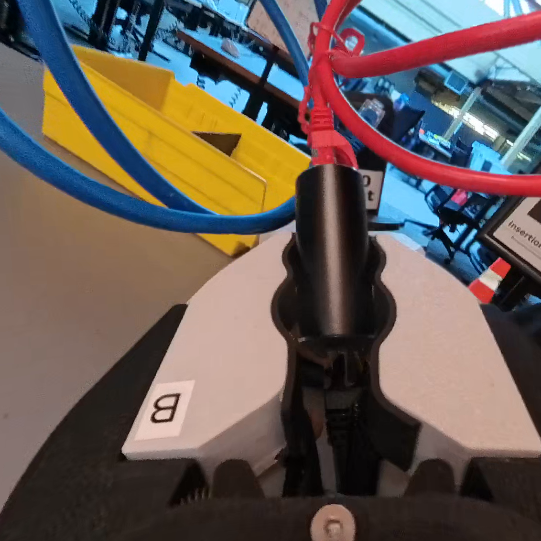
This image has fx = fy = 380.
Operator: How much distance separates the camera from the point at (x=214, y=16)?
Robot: Looks like 4.916 m.
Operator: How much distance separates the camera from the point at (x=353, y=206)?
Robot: Looks like 0.116 m.
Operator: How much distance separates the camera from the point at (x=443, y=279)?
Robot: Looks like 0.095 m.
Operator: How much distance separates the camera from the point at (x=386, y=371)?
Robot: Looks like 0.073 m.
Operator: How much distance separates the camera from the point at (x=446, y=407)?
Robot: Looks like 0.065 m.
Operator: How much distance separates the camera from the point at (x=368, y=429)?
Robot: Looks like 0.078 m.
